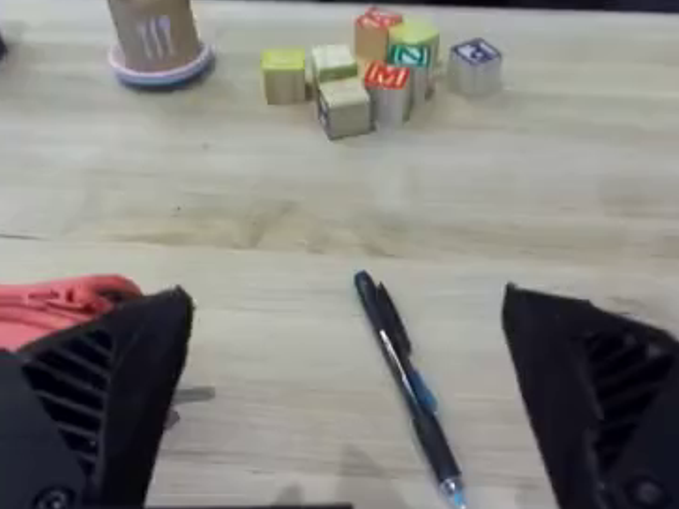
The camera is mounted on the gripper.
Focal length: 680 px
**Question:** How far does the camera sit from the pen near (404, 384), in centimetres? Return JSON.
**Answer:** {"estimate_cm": 33.7}

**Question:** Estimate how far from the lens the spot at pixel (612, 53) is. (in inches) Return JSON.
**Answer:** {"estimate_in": 21.9}

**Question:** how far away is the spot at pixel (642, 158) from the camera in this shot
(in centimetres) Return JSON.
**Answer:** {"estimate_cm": 46.4}

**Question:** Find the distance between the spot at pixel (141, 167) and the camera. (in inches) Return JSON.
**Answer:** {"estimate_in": 18.3}

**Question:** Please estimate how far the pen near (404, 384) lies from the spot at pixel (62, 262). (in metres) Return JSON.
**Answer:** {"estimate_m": 0.215}

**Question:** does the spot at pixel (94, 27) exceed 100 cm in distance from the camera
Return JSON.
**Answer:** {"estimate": false}

